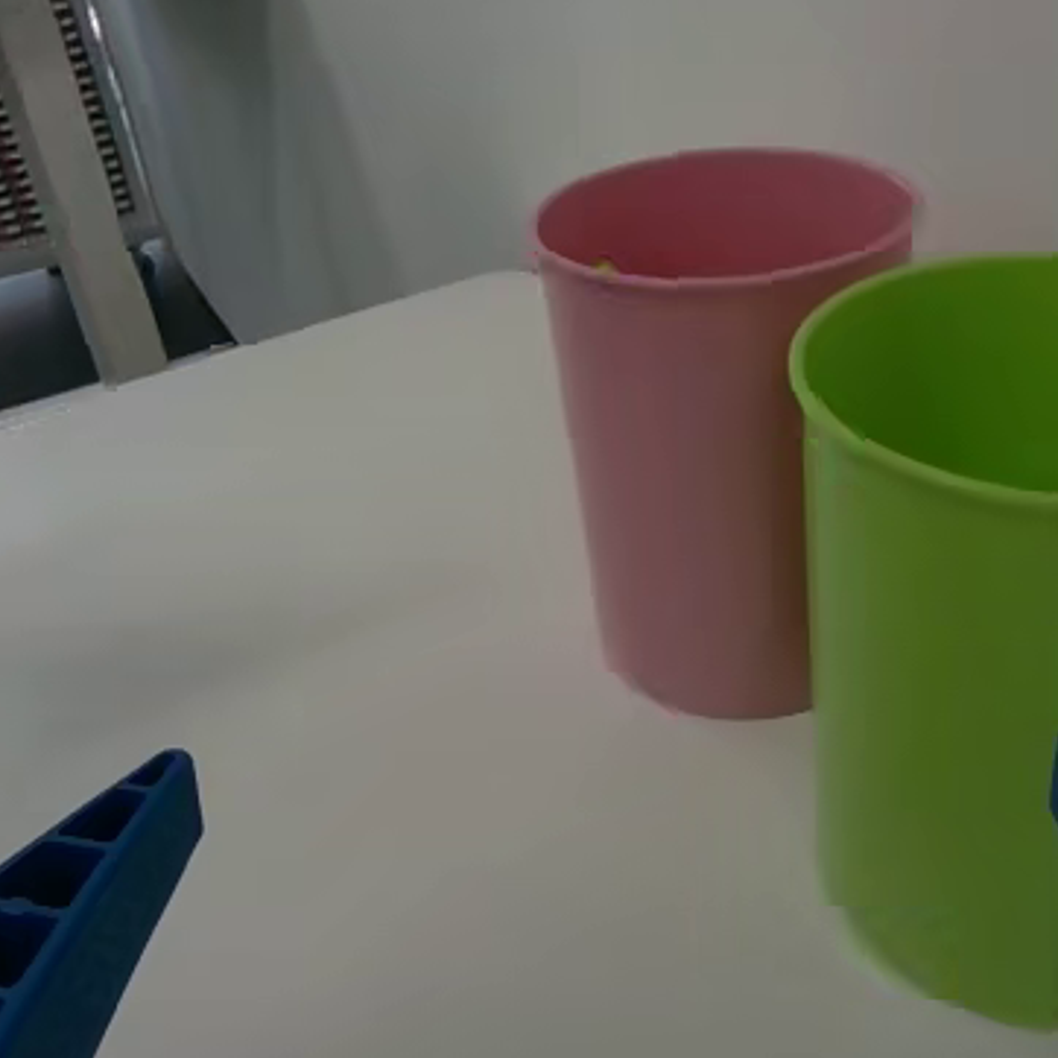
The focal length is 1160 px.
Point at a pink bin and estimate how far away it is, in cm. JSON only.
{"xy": [699, 442], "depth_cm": 45.6}
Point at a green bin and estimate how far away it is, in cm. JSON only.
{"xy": [1056, 673], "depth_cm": 30.9}
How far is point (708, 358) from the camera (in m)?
0.435
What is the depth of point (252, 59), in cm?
172.6
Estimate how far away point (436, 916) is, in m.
0.455
